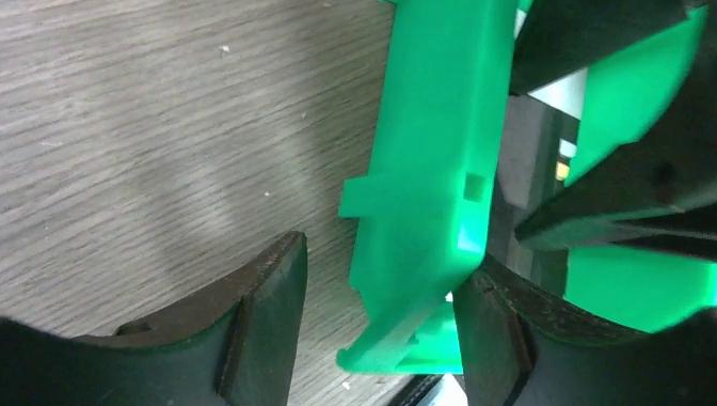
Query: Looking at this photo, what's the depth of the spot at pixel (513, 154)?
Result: The camera sees the spot at pixel (513, 154) at a depth of 20.0 cm.
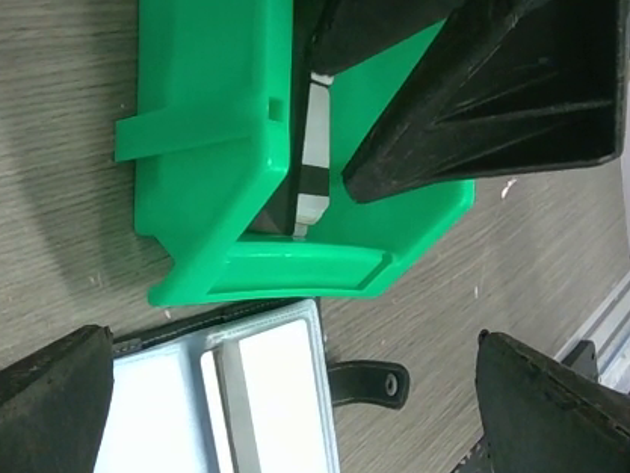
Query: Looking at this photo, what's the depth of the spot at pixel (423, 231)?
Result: The camera sees the spot at pixel (423, 231) at a depth of 27.4 cm.
